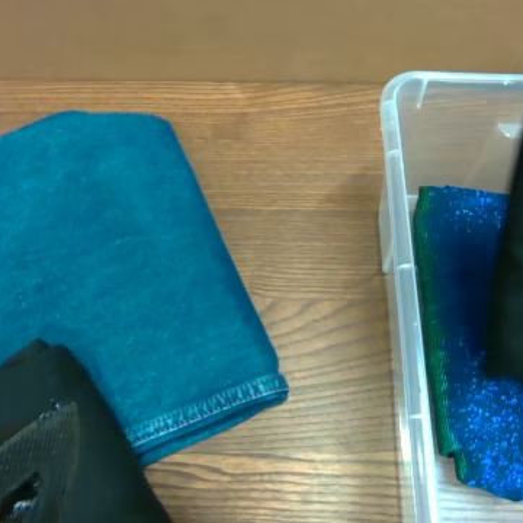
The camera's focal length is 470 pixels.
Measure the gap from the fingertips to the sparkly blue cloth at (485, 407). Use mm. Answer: 265 mm.
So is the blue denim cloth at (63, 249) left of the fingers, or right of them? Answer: Left.
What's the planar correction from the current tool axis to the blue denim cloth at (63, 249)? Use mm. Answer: 180 mm to the left, 74 mm down.
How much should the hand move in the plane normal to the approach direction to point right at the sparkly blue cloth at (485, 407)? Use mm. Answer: 125 mm to the right, 157 mm down.
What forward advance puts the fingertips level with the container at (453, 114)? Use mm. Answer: 292 mm.
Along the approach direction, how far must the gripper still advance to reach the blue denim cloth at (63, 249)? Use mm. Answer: 251 mm.
